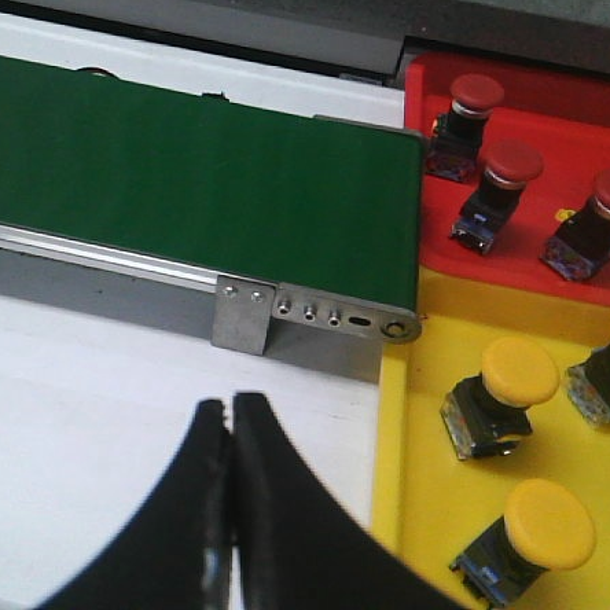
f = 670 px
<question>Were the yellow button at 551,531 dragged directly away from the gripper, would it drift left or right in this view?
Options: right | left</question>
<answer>right</answer>
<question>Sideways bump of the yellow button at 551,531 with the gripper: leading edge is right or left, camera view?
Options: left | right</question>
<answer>right</answer>
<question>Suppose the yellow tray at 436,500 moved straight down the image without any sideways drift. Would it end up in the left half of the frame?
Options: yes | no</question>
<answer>no</answer>
